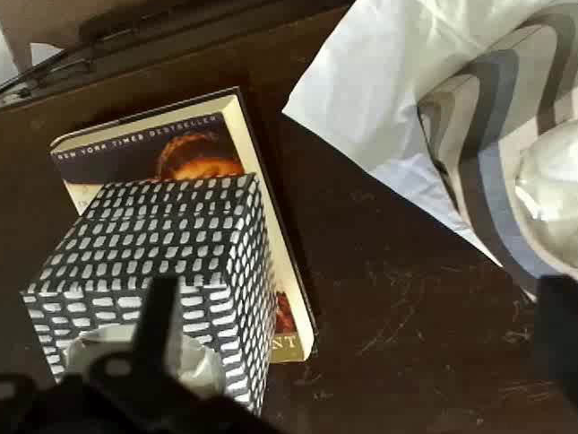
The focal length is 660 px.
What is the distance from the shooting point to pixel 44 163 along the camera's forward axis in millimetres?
504

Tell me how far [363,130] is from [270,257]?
0.364 ft

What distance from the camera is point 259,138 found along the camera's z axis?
0.47 meters

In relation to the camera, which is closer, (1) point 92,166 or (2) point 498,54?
(2) point 498,54

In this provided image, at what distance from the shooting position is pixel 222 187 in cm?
40.1

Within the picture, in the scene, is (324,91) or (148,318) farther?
(324,91)

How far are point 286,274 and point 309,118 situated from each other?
111mm

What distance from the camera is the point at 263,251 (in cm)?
41.2

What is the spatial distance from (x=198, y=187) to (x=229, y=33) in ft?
0.40

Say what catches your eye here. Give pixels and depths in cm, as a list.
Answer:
- books (148, 152): 42.9 cm

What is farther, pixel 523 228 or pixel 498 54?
pixel 498 54

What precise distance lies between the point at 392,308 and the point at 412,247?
0.06 meters

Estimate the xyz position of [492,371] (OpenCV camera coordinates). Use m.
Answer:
(0.163, 0.125, 0.544)

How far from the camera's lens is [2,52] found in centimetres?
113.1

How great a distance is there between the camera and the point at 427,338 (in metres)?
0.54

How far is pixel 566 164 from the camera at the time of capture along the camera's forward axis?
0.33 meters

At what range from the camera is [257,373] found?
366mm

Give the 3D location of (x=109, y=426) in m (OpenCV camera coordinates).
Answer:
(-0.030, 0.035, 0.107)
